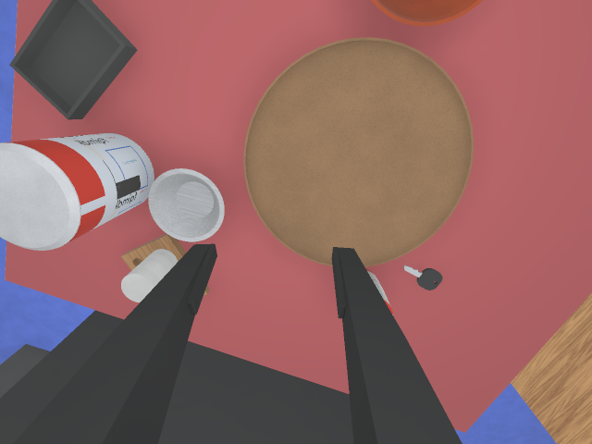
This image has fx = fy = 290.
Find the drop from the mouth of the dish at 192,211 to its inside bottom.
23 mm

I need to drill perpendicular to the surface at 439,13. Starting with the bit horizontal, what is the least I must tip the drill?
36°

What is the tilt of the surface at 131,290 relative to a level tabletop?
0°

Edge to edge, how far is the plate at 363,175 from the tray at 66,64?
115 mm

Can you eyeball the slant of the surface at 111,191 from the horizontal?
90°

